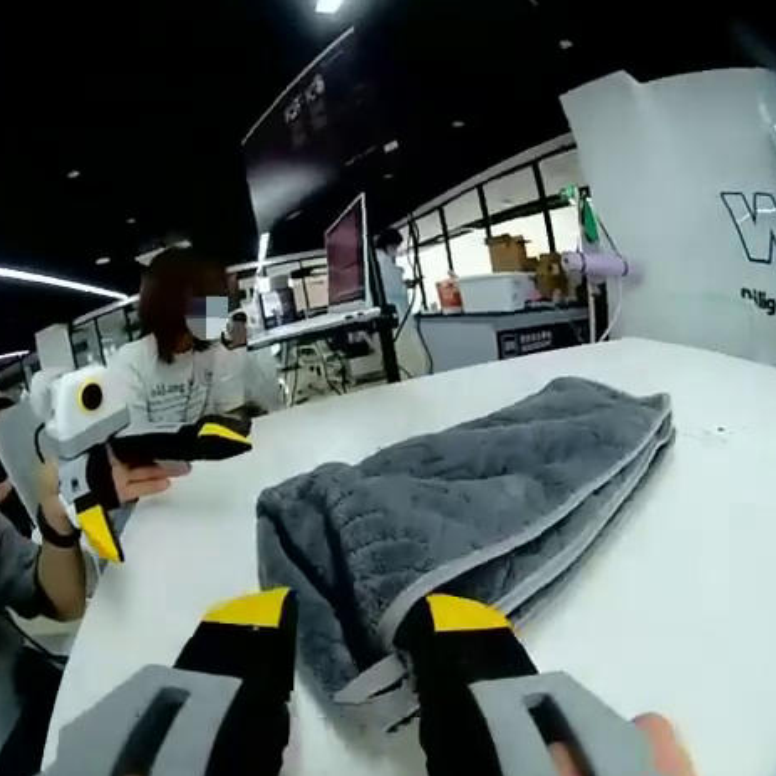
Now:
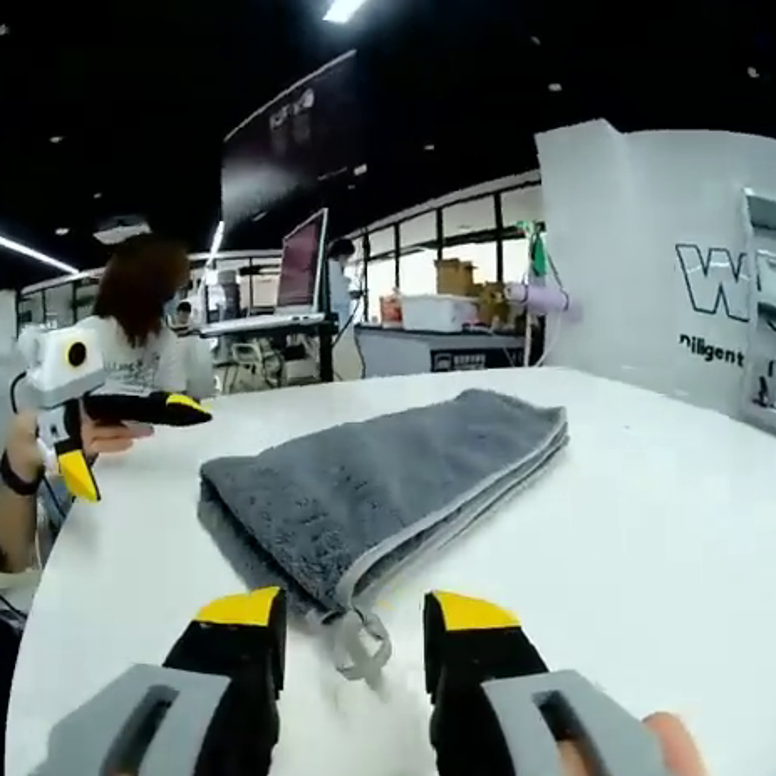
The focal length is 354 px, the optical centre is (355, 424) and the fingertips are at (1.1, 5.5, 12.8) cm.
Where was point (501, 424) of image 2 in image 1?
[600, 418]
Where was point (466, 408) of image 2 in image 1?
[557, 401]
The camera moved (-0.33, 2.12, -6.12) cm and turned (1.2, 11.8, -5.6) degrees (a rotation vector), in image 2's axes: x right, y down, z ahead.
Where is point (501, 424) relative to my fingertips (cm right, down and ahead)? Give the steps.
Same point in image 1: (600, 418)
Lens distortion: too large to triangulate
Depth ~ 32.4 cm
Right of the camera ~ 14.2 cm
Down from the camera ~ 0.0 cm
From the fingertips = (right, down, depth) - fingertips = (14.2, 0.0, 32.4) - (1.1, 5.5, 12.8) = (13.1, -5.5, 19.6) cm
Would closing now pinch that exact spot? no
